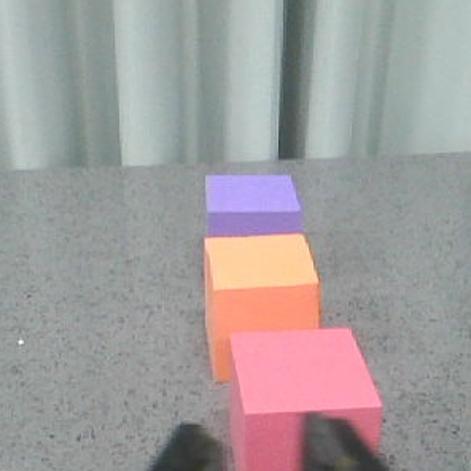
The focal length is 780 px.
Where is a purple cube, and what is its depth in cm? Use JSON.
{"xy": [249, 204], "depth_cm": 50.8}
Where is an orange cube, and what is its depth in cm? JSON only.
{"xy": [263, 287], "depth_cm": 41.5}
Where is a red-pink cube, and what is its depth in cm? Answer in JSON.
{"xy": [291, 374], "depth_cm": 35.0}
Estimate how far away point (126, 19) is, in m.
0.659
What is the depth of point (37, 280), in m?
0.537
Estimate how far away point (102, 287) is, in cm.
53.1
